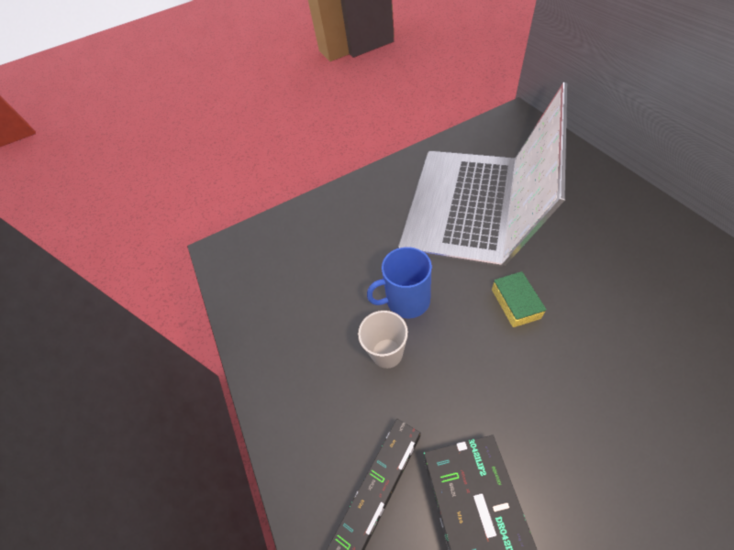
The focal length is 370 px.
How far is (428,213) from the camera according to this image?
2.772 ft

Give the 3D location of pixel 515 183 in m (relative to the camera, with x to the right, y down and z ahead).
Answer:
(0.333, -0.205, 0.836)

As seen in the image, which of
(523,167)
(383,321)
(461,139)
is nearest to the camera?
(383,321)

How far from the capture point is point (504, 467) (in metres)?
0.505

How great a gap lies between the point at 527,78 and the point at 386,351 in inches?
33.30

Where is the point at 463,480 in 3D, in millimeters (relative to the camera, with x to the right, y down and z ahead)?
(131, 279, 503)

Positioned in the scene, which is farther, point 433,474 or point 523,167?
point 523,167

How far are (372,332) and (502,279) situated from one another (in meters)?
0.264

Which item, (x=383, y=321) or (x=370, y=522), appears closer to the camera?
(x=370, y=522)

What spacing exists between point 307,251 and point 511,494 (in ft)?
1.932

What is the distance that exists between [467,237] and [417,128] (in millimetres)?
1495

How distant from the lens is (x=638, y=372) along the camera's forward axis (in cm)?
61.0

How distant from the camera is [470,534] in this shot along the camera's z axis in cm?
46.9

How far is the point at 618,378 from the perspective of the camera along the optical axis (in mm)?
609

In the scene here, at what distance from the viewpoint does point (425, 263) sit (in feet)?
2.216

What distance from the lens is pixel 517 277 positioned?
27.43 inches

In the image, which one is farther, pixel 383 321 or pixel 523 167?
pixel 523 167

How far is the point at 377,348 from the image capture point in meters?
0.686

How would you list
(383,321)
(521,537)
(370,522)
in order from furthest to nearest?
(383,321) > (370,522) > (521,537)

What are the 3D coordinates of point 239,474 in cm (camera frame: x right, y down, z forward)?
(-39.5, 61.5, 114.5)

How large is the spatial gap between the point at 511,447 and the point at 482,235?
415 mm

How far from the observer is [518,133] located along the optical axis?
0.976 metres

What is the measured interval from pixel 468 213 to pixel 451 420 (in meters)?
0.446
